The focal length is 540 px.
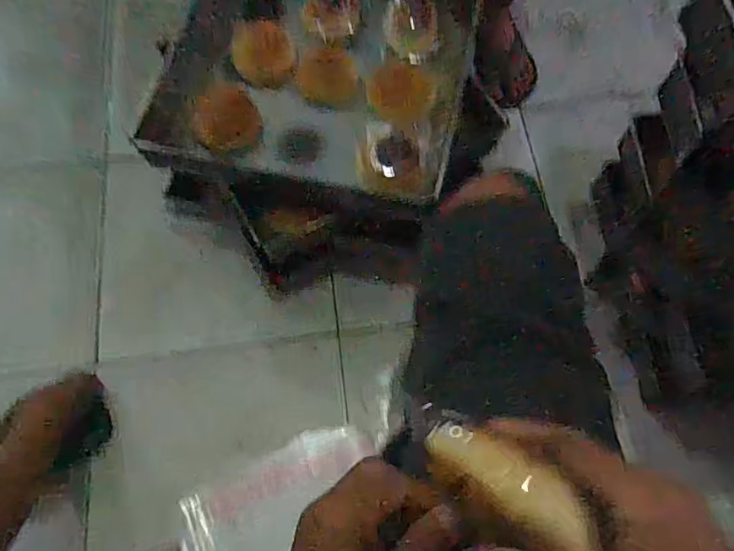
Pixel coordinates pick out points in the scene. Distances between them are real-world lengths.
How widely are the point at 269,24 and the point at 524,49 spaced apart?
20.02 inches

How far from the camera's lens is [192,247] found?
0.919 meters

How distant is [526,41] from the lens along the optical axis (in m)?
1.050

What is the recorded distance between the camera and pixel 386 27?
85.9cm

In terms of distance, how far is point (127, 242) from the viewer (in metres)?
0.873

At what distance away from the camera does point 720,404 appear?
0.625 meters

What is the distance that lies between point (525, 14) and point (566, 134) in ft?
0.798

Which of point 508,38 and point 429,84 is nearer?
point 429,84

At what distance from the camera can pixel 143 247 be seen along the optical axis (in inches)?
34.70

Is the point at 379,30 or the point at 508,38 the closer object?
the point at 379,30

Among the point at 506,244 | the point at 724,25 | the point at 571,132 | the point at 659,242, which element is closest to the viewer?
the point at 724,25

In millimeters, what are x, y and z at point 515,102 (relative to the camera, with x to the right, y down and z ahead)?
(301, -349, 1082)

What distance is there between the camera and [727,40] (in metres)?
0.520

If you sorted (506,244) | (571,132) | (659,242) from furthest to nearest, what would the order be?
(571,132) > (506,244) > (659,242)

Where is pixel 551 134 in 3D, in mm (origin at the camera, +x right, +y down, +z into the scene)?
(365, -279, 1061)

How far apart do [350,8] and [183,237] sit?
0.468m

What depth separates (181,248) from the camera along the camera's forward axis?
3.010ft

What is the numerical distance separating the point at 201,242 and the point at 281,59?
331 mm

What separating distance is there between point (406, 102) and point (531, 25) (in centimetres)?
38.4

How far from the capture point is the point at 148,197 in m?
0.885

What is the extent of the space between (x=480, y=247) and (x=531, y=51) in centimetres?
49.3

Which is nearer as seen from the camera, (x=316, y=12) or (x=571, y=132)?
(x=316, y=12)

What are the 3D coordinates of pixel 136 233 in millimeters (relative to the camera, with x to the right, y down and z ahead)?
(-381, -69, 885)
